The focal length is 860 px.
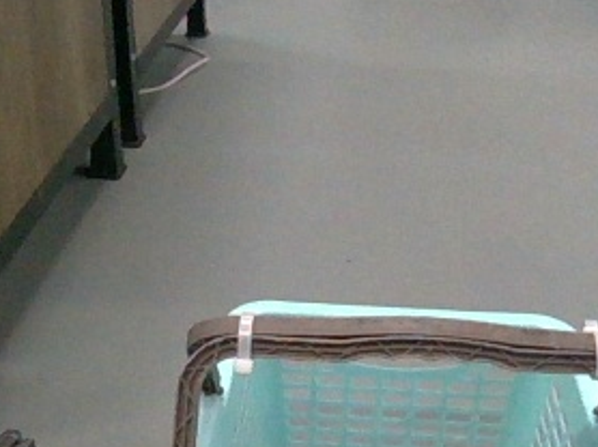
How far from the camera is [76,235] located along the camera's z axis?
44.70 inches

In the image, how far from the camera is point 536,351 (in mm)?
444

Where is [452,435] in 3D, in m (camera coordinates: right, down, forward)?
(0.132, 0.181, 0.723)

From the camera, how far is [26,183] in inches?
38.36

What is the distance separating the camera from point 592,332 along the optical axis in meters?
0.456

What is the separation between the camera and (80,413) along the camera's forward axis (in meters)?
0.815

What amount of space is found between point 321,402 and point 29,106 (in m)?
0.503

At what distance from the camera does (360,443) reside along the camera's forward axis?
73.4 centimetres

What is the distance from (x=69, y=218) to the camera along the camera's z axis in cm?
118.0

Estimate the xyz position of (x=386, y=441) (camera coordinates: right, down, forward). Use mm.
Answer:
(75, 189, 731)

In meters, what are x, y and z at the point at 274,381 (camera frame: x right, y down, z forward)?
(-0.019, 0.125, 0.670)

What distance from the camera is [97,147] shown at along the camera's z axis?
1288mm

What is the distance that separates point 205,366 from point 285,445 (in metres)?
0.305

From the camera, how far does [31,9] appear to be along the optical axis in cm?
98.2
